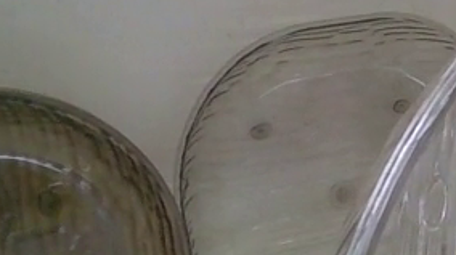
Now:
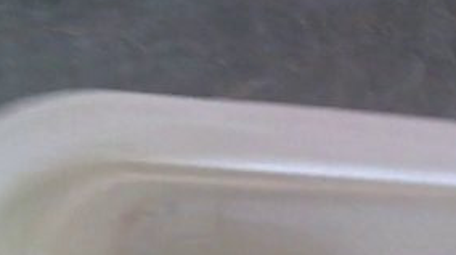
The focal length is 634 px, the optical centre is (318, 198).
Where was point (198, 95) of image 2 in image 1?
out of view
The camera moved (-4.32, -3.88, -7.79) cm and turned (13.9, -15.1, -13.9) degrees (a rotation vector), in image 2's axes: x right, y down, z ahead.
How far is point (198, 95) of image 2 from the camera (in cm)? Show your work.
In image 1: out of view, so can't triangulate
Depth by eye ≈ 30.1 cm
